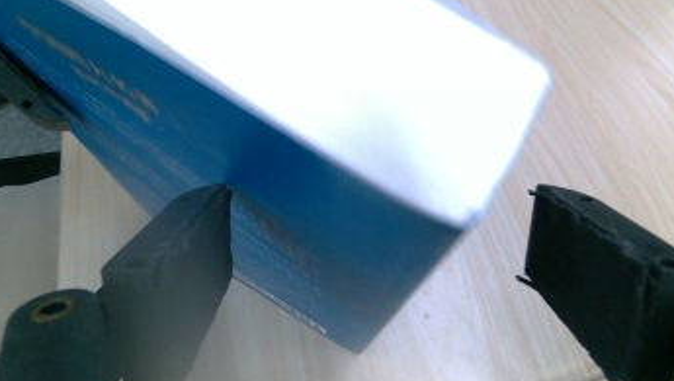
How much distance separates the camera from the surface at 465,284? 28.6 cm, roughly.
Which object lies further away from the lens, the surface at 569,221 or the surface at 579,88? It would be the surface at 579,88.
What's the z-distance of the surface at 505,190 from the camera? 31.6 cm.
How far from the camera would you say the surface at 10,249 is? It's 36.9 cm away.
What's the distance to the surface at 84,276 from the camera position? Approximately 29.2 cm.
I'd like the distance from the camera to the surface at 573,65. It's about 36.3 cm away.
